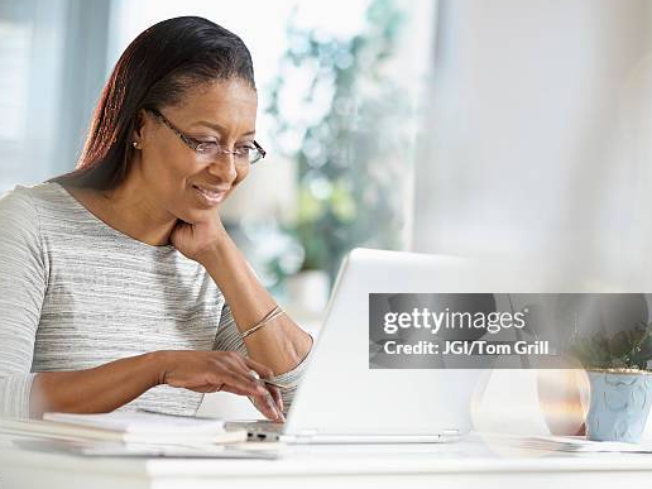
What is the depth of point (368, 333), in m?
2.605
